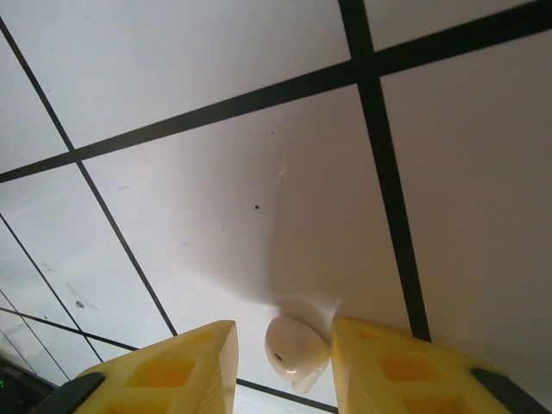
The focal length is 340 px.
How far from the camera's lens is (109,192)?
114 mm

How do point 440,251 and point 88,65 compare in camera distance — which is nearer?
point 440,251

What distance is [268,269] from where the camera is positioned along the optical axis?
0.093 meters

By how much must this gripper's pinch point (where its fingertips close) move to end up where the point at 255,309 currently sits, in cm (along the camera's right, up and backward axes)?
(-0.8, 0.4, -1.2)

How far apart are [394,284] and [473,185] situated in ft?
0.093

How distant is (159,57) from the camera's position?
3.00 inches

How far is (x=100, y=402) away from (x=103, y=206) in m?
0.079

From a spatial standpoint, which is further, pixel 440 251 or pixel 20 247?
pixel 20 247

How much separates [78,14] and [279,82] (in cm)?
5.6

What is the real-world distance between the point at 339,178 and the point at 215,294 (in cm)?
6.4

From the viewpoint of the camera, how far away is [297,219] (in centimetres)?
8.0

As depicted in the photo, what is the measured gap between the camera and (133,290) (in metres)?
0.141

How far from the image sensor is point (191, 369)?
0.067 meters

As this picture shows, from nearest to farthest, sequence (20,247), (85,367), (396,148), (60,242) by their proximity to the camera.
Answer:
(396,148)
(60,242)
(20,247)
(85,367)

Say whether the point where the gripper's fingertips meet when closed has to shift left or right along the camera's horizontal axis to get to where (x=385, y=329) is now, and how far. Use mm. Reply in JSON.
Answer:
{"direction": "right", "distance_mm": 23}

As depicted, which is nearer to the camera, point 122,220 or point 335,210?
point 335,210

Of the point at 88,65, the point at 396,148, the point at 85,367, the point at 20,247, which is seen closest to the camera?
the point at 396,148

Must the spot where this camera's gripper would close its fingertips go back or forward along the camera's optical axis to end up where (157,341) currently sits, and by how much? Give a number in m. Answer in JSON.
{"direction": "forward", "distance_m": 0.062}

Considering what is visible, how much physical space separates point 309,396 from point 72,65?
0.125 metres

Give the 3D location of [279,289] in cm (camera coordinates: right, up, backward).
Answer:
(0.1, -2.2, -9.5)

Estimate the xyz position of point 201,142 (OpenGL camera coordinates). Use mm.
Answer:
(-18, 16, -82)

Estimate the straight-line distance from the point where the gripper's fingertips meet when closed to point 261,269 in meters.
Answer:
0.019

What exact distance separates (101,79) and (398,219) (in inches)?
3.22

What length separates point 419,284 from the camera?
0.235 feet

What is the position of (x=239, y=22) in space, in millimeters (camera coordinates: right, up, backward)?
(-7, 35, -63)

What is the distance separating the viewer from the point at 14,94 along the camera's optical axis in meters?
0.113

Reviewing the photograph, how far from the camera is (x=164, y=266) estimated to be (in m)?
0.119
